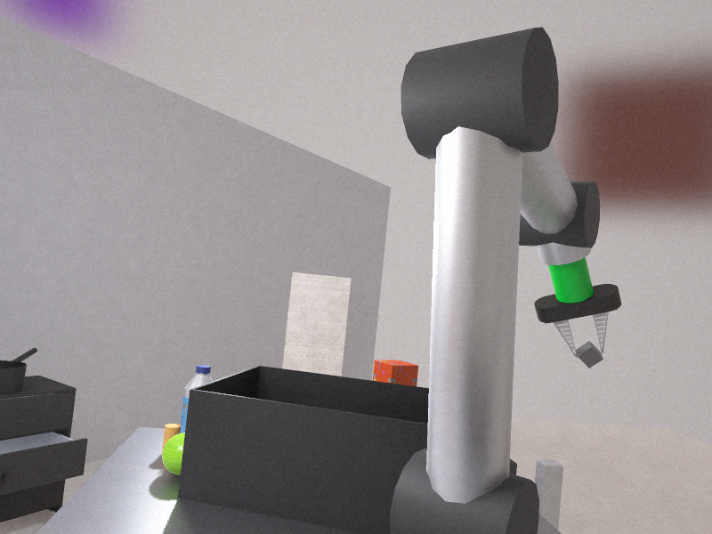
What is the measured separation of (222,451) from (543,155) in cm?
62.9

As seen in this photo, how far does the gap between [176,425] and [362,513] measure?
438 millimetres

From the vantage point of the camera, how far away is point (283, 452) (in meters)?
0.800

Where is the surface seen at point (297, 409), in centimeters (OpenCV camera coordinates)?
(-8.9, 21.7, 79.9)

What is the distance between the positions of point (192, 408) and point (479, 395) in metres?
0.531

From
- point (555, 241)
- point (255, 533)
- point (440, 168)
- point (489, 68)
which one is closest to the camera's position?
point (489, 68)

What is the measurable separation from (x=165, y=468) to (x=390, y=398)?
0.441 metres

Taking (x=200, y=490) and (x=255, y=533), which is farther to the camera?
(x=200, y=490)

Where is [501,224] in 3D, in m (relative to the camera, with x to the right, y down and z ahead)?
(0.126, -0.036, 0.454)

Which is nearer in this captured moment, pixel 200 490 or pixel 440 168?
pixel 440 168

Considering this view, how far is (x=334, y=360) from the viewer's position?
276.1 cm

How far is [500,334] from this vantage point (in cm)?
46.3

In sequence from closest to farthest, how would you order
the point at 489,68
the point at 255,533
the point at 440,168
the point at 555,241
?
the point at 489,68, the point at 440,168, the point at 255,533, the point at 555,241

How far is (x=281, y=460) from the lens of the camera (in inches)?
31.48

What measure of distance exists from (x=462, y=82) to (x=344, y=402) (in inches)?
30.94

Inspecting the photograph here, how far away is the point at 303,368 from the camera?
2737mm

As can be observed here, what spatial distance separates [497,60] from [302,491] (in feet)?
2.143

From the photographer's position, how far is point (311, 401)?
109.8 centimetres

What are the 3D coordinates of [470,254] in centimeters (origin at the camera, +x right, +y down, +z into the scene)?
(9.9, -1.0, 45.6)

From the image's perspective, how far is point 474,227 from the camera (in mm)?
452

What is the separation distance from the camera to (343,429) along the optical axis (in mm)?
785

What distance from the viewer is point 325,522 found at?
0.782 metres
